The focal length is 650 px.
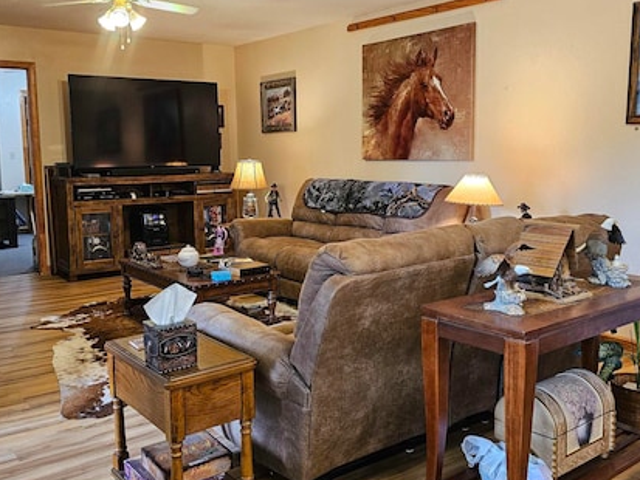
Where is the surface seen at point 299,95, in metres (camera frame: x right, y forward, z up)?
(-0.21, 6.62, 1.49)

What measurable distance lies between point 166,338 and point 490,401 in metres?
1.53

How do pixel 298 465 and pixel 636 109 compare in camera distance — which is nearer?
pixel 298 465

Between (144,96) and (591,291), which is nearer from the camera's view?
(591,291)

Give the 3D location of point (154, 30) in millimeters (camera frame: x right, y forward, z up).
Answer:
(-1667, 6520, 2115)

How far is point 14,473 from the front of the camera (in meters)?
2.61

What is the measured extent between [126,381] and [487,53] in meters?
3.60

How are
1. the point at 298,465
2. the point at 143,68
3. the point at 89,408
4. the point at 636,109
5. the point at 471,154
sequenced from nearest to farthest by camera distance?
the point at 298,465 < the point at 89,408 < the point at 636,109 < the point at 471,154 < the point at 143,68

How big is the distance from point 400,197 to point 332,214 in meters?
0.74

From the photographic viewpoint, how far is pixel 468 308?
205 cm

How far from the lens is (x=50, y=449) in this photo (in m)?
2.81

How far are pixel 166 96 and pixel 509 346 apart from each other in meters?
5.79

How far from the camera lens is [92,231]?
633 centimetres

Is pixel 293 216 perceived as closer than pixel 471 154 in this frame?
No

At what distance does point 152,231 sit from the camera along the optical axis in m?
6.79

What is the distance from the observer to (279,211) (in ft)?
23.4

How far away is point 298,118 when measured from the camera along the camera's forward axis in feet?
22.0

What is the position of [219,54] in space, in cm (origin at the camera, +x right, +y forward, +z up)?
(-118, 758, 217)

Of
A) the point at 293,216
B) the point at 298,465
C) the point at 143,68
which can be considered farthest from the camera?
the point at 143,68

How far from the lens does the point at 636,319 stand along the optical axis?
2.25 metres

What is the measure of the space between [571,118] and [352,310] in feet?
9.04

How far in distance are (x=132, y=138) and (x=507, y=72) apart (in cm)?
392

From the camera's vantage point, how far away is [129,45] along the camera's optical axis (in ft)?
22.5
